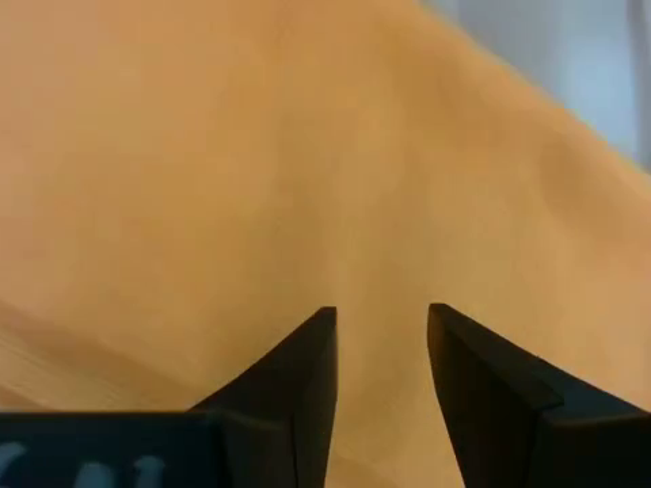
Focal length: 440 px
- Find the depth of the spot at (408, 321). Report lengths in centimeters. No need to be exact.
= 14
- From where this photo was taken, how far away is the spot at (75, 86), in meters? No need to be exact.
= 0.13
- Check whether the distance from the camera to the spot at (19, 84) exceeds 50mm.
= yes
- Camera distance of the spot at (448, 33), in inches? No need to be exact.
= 6
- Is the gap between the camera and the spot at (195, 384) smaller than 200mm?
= yes
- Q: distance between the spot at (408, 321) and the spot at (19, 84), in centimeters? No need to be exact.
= 13
